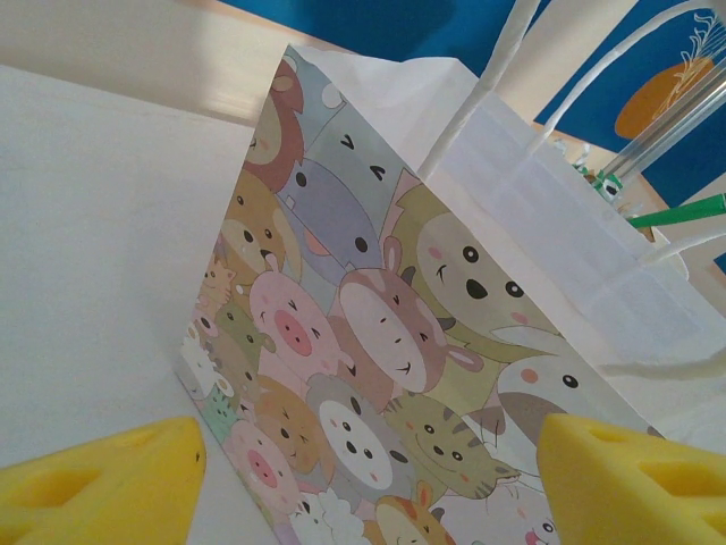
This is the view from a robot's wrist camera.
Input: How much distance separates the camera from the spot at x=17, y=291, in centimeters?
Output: 32.0cm or so.
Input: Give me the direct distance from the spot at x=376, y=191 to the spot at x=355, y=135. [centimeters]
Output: Roughly 2.0cm in a straight line.
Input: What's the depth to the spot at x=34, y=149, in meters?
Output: Roughly 0.396m from the viewpoint.
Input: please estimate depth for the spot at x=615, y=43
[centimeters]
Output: Somewhere near 63.9cm.
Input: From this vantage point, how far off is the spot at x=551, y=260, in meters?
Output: The spot at x=551, y=260 sits about 0.235m away.
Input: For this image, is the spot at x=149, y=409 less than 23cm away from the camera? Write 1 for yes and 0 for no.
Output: 0
